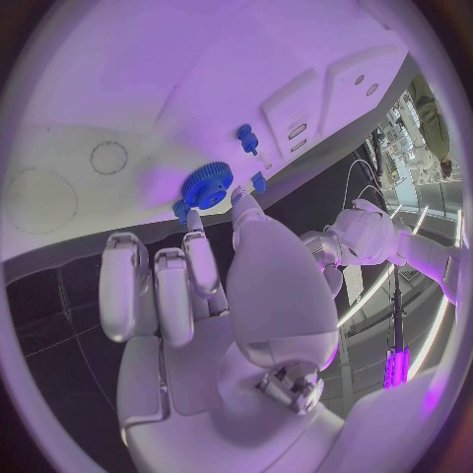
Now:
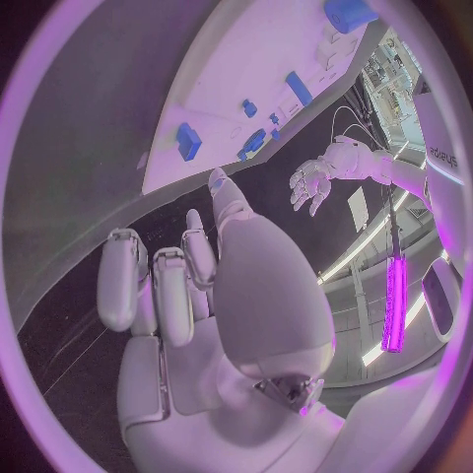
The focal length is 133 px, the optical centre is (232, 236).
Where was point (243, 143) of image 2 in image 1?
[182, 188]
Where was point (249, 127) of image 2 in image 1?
[172, 148]
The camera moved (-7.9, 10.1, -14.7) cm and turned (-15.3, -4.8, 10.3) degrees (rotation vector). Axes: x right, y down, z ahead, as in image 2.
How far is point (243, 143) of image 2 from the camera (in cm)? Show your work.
Same point in image 1: (182, 188)
Lens distortion: too large to triangulate
Depth ≈ 26.9 cm
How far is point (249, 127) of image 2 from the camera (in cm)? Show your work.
Same point in image 1: (172, 148)
Lens distortion: too large to triangulate
Depth ≈ 21.5 cm
